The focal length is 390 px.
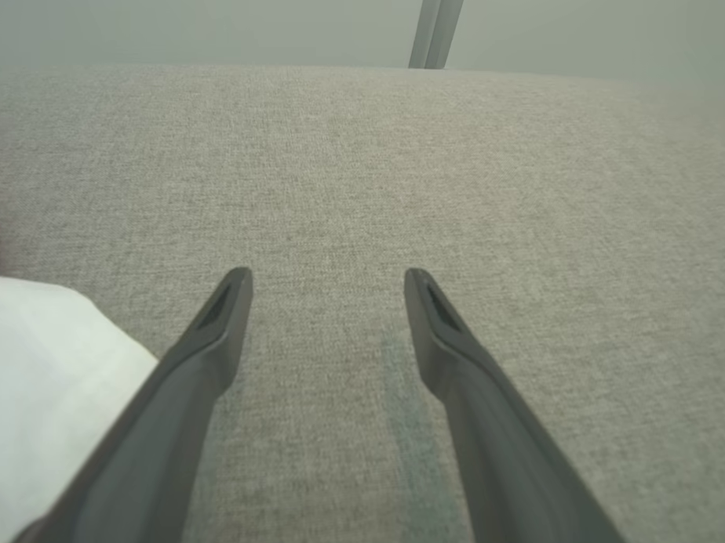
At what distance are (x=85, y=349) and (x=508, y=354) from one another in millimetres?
118

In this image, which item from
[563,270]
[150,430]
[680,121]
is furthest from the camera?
[680,121]

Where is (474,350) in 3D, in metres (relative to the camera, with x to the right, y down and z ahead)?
(0.023, 0.016, 0.083)

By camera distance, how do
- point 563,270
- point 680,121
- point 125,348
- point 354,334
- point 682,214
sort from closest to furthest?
1. point 125,348
2. point 354,334
3. point 563,270
4. point 682,214
5. point 680,121

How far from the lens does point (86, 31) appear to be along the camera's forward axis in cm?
43.4

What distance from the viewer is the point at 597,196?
0.598 feet

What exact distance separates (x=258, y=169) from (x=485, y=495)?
5.53 inches

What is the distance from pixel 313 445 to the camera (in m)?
0.09

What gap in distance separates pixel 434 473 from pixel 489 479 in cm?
3.1

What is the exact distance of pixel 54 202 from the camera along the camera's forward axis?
0.13m

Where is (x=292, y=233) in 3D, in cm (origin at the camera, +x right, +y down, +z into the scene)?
(-2.5, -1.4, 13.8)

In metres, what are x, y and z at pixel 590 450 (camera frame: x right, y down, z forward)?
(0.059, 0.047, 0.106)

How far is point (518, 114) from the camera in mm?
231

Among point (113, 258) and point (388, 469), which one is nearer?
point (388, 469)

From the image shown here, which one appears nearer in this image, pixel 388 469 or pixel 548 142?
pixel 388 469

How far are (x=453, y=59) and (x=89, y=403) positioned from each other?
0.73 meters

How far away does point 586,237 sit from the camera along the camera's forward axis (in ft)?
0.53

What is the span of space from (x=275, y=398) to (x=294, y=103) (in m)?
0.17

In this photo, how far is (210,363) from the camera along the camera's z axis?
0.251ft

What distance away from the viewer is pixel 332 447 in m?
0.09

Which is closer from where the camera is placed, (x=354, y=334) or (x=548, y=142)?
(x=354, y=334)

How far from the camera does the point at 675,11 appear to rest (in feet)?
2.37
